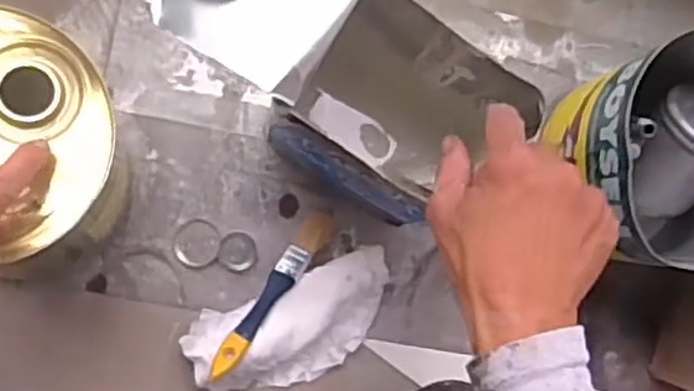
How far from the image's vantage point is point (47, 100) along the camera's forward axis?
1.601 feet

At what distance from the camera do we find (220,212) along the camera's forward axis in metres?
0.72

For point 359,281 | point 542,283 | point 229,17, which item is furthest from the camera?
point 359,281

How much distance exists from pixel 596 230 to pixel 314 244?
1.090 ft

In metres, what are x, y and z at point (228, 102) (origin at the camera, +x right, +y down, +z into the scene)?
(-0.108, -0.085, 0.721)

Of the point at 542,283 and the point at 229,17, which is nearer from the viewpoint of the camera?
the point at 542,283

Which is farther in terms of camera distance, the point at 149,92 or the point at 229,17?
the point at 149,92

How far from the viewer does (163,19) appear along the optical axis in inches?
20.10

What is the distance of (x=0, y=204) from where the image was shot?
1.431ft

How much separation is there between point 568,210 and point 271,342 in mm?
345

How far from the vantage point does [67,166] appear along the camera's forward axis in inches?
19.52

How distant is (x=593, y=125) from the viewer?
0.60m

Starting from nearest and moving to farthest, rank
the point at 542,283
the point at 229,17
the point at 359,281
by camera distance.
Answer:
the point at 542,283, the point at 229,17, the point at 359,281

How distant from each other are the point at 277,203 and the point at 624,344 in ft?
1.17

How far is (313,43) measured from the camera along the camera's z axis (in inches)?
19.18

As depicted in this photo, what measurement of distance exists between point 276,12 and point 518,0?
34.5cm

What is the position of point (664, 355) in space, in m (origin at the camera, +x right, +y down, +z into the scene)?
(0.291, 0.147, 0.726)

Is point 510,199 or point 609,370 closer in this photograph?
point 510,199

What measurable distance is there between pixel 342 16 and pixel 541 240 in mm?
190

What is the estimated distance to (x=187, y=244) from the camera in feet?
2.32

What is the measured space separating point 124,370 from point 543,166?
1.511ft

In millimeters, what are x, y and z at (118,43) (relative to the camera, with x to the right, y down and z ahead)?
(-206, -136, 711)

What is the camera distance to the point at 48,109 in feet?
1.61
